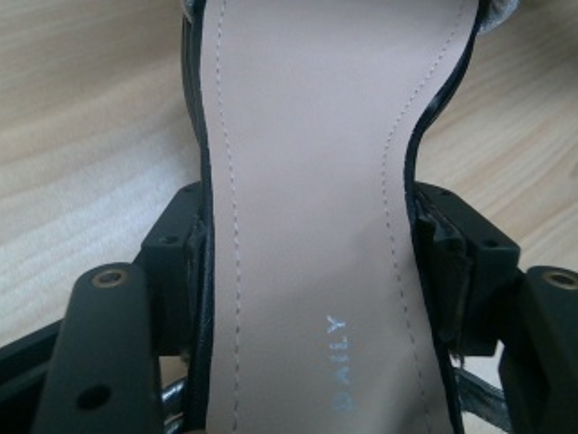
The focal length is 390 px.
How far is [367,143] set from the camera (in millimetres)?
91

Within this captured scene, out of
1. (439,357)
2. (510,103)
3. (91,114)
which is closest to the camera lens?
(439,357)

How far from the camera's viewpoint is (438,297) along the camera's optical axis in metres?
0.08

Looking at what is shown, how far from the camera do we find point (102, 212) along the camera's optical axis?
149 millimetres

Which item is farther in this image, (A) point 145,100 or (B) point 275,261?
(A) point 145,100

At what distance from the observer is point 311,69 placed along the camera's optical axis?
9.4cm

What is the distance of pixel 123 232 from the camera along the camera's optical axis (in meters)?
0.15

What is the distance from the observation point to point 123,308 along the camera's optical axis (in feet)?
0.21

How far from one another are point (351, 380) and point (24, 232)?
0.13 meters

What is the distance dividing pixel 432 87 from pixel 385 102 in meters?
0.01

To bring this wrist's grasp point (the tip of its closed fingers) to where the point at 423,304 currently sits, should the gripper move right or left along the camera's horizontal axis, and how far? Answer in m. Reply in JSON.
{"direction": "right", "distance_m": 0.023}

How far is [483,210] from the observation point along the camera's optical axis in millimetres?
192

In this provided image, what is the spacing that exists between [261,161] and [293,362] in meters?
0.04

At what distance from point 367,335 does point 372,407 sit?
0.01m

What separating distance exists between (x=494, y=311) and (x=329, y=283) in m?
0.03

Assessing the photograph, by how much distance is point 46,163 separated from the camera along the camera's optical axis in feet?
0.48

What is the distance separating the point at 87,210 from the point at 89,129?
1.30 inches

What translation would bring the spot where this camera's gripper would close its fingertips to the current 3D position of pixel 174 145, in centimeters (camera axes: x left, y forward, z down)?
(5.2, 5.4, -2.5)

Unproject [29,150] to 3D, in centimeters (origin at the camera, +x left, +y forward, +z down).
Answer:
(9.8, 14.7, -2.5)

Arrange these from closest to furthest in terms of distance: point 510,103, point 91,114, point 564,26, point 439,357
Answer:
point 439,357 → point 91,114 → point 510,103 → point 564,26

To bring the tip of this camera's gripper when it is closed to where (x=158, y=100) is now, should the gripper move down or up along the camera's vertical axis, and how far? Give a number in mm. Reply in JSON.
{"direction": "up", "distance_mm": 44}

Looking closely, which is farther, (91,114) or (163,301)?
(91,114)

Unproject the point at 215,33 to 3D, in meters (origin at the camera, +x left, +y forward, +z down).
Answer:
(0.018, 0.095, -0.045)

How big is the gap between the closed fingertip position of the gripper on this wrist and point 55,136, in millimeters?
108

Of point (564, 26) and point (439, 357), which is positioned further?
point (564, 26)

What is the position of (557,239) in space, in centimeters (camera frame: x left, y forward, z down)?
(-13.7, 19.9, 1.2)

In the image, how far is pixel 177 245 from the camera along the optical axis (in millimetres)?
74
